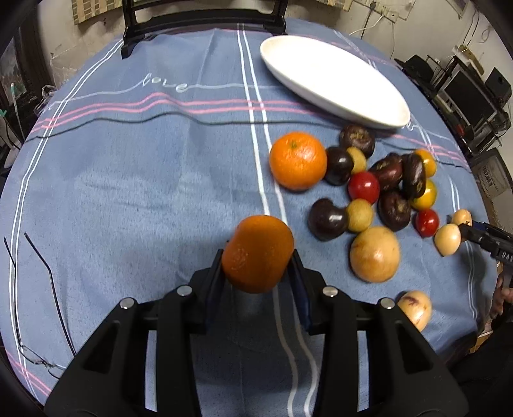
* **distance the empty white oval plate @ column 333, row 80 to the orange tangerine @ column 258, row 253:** 0.304 metres
